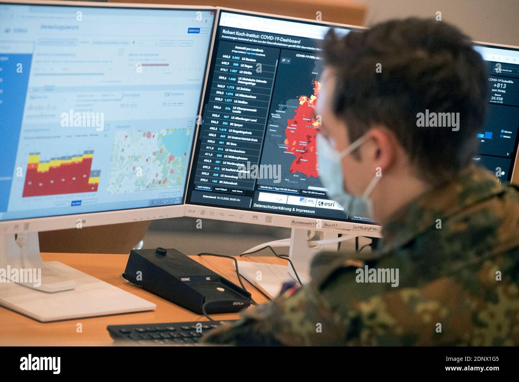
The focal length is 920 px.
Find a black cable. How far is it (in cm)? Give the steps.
Pixel: (280, 257)
Endpoints: (242, 253), (302, 283)
Size in the image = sqrt((302 - 242)^2 + (283 - 253)^2) = 67 px
True size ≈ 13.8 cm
Distance = focal length * true size / size in the image = 920 * 13.8 / 67 = 189.5 cm
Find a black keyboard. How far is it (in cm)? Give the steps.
Pixel: (163, 332)
Endpoints: (110, 335), (234, 321)
Size in the image = sqrt((234 - 110)^2 + (335 - 321)^2) = 125 px
True size ≈ 18.7 cm
Distance = focal length * true size / size in the image = 920 * 18.7 / 125 = 137.6 cm
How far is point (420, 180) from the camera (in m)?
1.19
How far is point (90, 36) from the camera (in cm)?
144.7
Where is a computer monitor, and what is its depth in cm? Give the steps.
Pixel: (266, 133)
Endpoints: (252, 12), (293, 274)
Size in the image = sqrt((293 - 252)^2 + (274 - 12)^2) = 265 px
True size ≈ 48.0 cm
Distance = focal length * true size / size in the image = 920 * 48.0 / 265 = 166.6 cm
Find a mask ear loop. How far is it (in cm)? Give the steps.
Pixel: (354, 146)
Endpoints: (340, 156), (367, 136)
Size in the image = sqrt((367 - 340)^2 + (156 - 136)^2) = 34 px
True size ≈ 4.5 cm
Distance = focal length * true size / size in the image = 920 * 4.5 / 34 = 121.8 cm
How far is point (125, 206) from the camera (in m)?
1.57
